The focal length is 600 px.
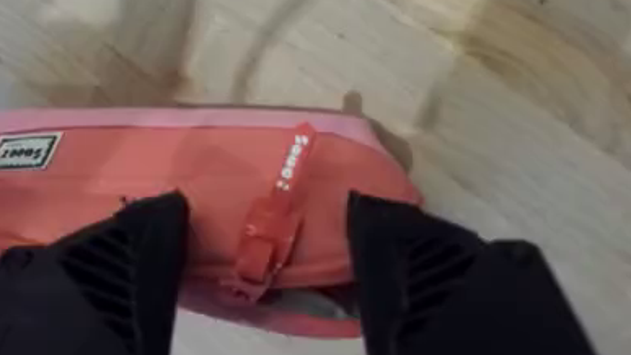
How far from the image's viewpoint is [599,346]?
28.1 centimetres

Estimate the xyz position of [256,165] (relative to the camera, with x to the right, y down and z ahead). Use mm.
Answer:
(-23, -5, 232)

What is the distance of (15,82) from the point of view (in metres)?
0.30

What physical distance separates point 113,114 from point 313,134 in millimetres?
95

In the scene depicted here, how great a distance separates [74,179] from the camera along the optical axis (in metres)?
0.24

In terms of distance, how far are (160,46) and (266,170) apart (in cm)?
9.2

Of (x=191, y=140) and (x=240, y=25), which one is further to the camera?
(x=240, y=25)

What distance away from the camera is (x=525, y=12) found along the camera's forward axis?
24.2 cm

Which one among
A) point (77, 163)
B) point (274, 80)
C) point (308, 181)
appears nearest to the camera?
point (308, 181)

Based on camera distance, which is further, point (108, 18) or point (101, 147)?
point (108, 18)

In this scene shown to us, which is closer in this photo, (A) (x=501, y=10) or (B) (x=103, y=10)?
(A) (x=501, y=10)

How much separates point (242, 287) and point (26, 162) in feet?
0.40

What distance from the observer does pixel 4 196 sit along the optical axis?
240 millimetres

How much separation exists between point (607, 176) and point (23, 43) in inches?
10.90

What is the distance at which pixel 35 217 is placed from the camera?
227 mm

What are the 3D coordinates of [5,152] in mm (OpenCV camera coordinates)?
(-141, -12, 260)

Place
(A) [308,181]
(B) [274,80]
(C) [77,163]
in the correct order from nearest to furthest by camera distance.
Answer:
(A) [308,181] → (C) [77,163] → (B) [274,80]

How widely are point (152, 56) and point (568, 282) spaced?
0.21 metres

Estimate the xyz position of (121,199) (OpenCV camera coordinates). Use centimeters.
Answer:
(-7.7, 0.9, 23.1)

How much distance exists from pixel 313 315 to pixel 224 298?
3.3 cm

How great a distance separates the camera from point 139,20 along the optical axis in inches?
10.76

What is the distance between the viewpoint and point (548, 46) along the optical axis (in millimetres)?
244

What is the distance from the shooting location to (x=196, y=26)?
0.27 metres
